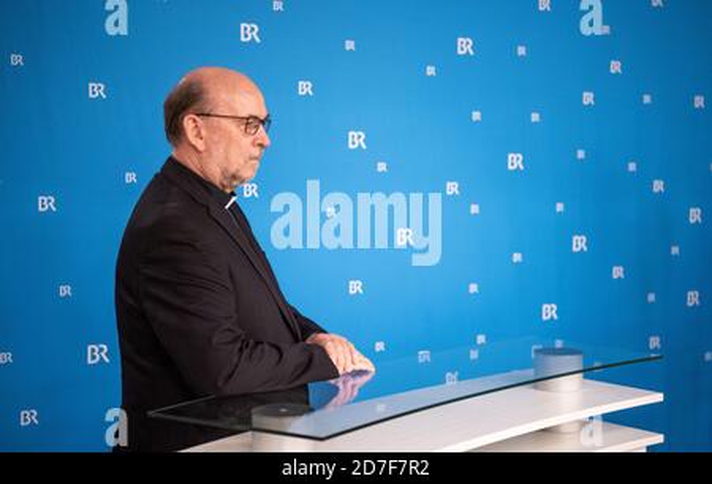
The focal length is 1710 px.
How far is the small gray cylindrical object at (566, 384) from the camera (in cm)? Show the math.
Edges: (559, 346), (559, 433)
True size ≈ 16.7 cm
Size in the image = 433 − 346 = 87 px
Depth = focal length × true size ÷ size in the image = 1710 × 16.7 ÷ 87 = 328.2 cm
